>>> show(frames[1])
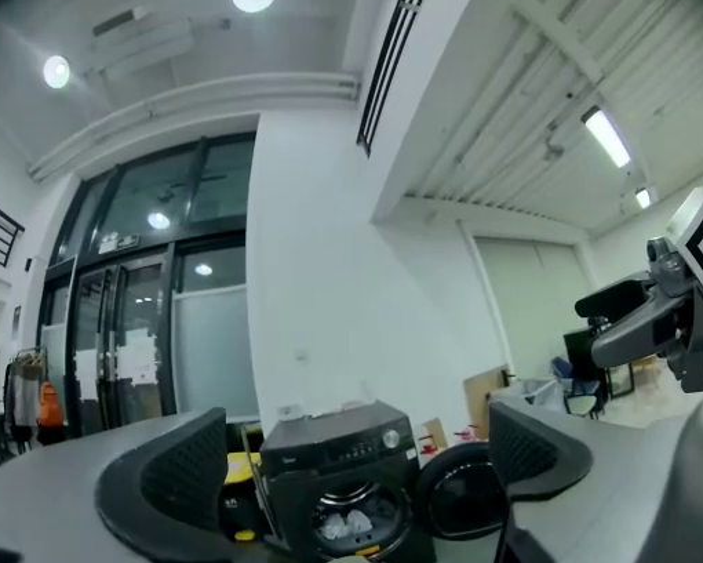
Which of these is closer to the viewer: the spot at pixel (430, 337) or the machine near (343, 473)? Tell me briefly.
That's the machine near (343, 473).

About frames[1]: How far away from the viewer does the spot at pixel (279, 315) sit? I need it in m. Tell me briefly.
The camera is 1.52m from the spot at pixel (279, 315).

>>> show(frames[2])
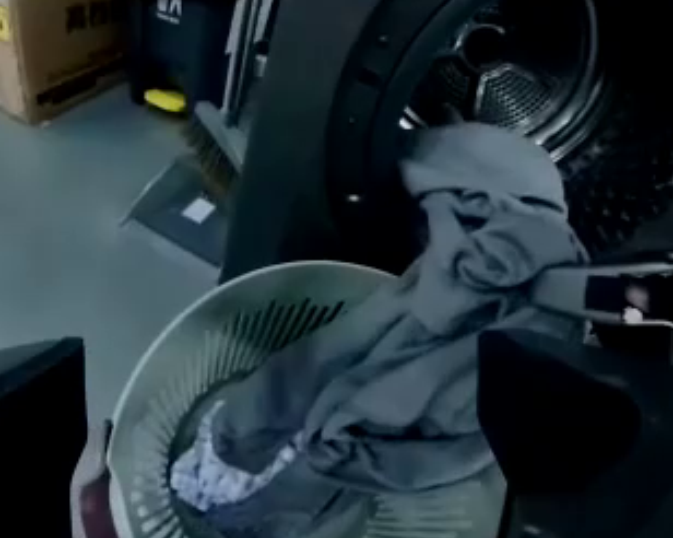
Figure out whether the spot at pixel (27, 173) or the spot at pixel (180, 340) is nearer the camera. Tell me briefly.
The spot at pixel (180, 340) is nearer.

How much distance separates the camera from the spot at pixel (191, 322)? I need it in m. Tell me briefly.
It's roughly 0.26m from the lens.

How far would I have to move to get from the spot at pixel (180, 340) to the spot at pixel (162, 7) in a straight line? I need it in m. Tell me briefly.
The distance is about 0.82m.

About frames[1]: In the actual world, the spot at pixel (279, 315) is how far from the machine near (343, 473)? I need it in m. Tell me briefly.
I'd say 1.18m.

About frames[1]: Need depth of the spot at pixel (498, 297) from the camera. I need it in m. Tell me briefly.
2.09m from the camera.

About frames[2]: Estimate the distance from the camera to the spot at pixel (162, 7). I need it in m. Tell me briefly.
Its depth is about 0.57m.

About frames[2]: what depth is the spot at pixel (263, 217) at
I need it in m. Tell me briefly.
Approximately 0.34m.

